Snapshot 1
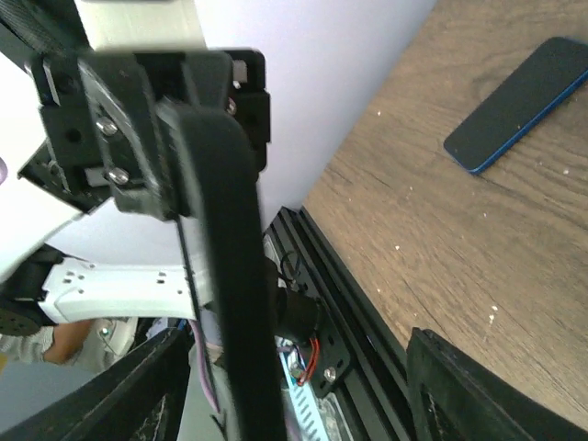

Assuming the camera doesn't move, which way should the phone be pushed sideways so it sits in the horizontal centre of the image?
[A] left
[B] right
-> A
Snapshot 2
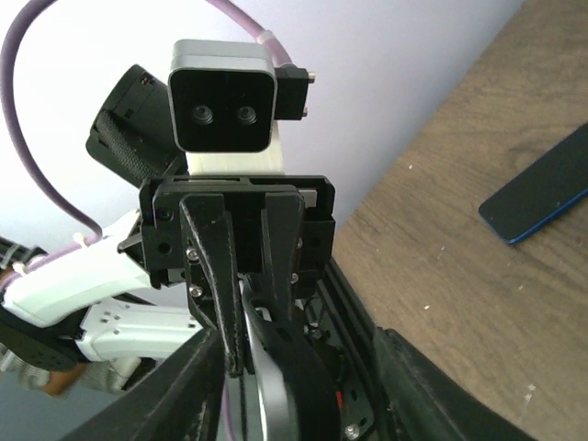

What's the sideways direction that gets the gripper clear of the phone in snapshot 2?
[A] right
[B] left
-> B
